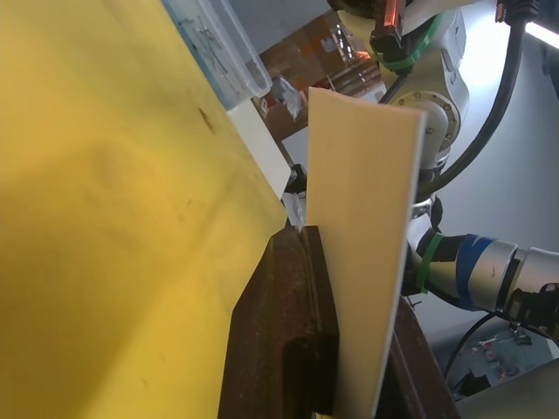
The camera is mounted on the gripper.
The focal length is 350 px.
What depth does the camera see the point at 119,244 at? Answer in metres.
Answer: 0.182
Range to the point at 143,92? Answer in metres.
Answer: 0.284
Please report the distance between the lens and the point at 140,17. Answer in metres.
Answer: 0.350
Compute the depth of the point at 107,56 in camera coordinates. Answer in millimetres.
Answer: 258
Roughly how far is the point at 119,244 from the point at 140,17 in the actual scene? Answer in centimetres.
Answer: 27.9
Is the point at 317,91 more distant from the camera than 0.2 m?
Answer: Nope.
